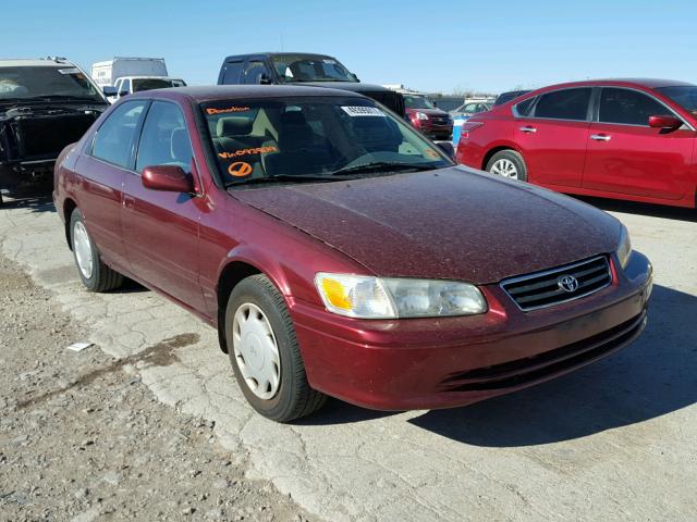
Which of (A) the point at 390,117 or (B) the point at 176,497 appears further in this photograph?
(A) the point at 390,117

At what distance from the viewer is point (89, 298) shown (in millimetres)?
5215

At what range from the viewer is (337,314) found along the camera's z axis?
2.64 meters

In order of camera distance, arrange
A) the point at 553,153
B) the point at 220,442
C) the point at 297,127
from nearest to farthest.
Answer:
the point at 220,442
the point at 297,127
the point at 553,153

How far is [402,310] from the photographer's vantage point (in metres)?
2.59

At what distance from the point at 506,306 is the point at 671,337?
1922mm

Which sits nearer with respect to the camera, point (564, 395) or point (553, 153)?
point (564, 395)

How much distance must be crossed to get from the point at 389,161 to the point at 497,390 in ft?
5.72

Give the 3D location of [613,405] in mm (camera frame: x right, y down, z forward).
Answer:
(1278, 696, 3236)

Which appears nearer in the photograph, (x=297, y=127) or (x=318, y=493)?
(x=318, y=493)

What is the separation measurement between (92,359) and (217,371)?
2.68 feet

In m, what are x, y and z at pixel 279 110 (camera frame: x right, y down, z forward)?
(-0.41, -0.89, 3.96)

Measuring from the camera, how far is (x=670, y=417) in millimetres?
3119

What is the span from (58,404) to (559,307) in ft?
8.22

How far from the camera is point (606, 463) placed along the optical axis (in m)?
2.75

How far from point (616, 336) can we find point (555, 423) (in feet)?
1.59

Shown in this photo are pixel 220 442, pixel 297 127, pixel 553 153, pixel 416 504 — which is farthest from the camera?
pixel 553 153

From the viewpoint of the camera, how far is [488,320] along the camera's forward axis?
8.54ft

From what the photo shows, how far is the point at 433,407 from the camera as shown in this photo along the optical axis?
2650mm

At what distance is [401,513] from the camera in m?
2.47

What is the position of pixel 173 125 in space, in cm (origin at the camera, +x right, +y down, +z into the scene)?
(-103, -80, 396)

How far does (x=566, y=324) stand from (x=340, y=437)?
1110mm

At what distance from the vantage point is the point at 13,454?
9.74 feet
